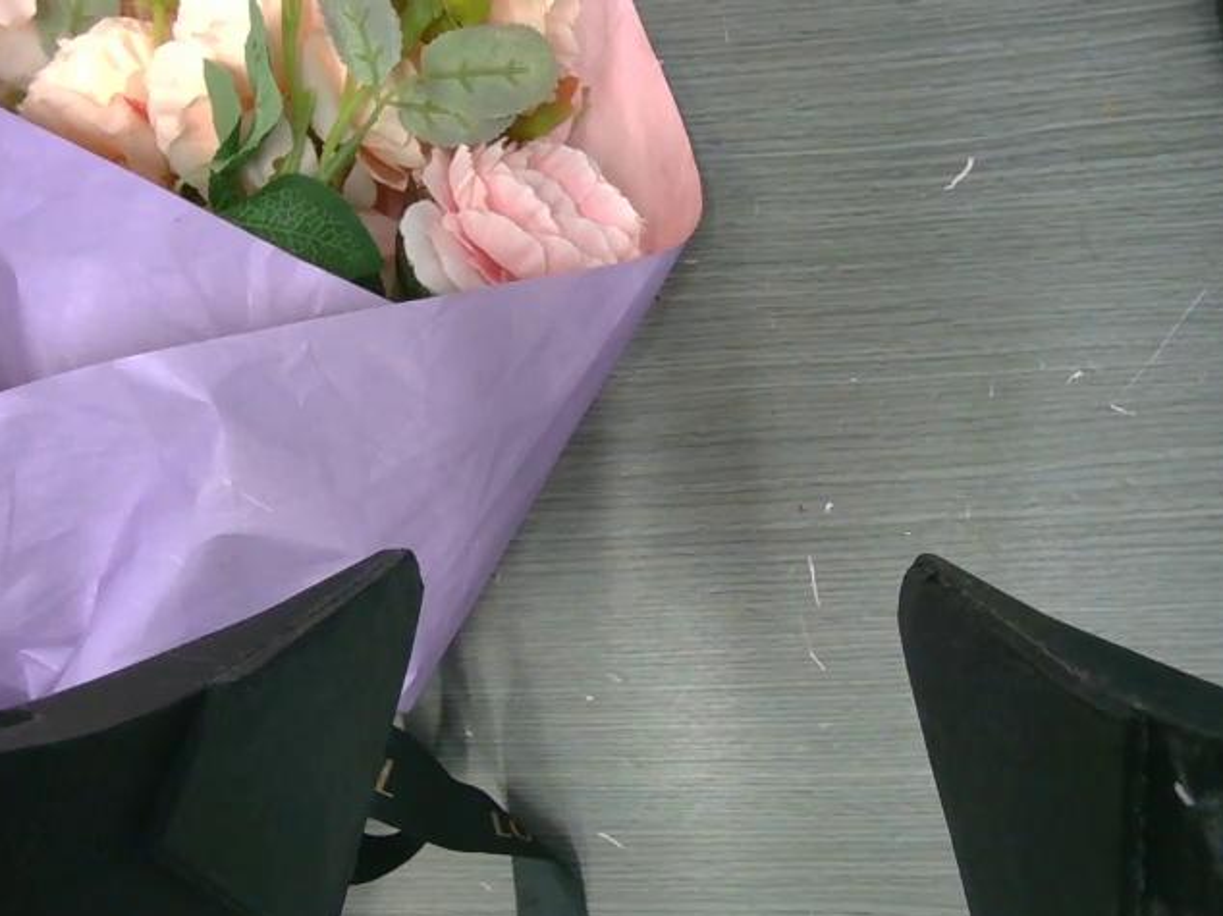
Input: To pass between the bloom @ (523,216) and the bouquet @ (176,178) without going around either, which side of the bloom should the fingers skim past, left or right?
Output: Left.
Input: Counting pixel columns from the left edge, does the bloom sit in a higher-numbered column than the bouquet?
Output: Yes.
